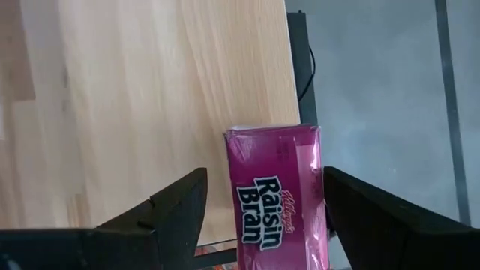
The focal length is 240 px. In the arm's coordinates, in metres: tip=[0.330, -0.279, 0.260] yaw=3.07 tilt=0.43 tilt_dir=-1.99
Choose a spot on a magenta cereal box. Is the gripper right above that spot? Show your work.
Magenta cereal box: pixel (277, 196)
Where the gripper would land: (268, 176)
Gap right in the image ≈ 0.001 m
Gap up in the image ≈ -0.007 m
Image right, in the arm's axes = (cos(yaw), sin(yaw)) = (cos(3.07), sin(3.07)) = (-0.997, 0.072)
Image up, in the arm's axes = (-sin(yaw), cos(yaw)) = (-0.072, -0.997)
Move = gap right * image right + gap up * image up = 0.001 * (-0.997, 0.072) + (-0.007) * (-0.072, -0.997) = (0.000, 0.007) m
New position = tip + move = (0.330, -0.279) + (0.000, 0.007) = (0.330, -0.272) m
Length of the move = sqrt(0.000^2 + 0.007^2) = 0.007 m
Lined up (within 0.02 m)? 0.007 < 0.02, so yes
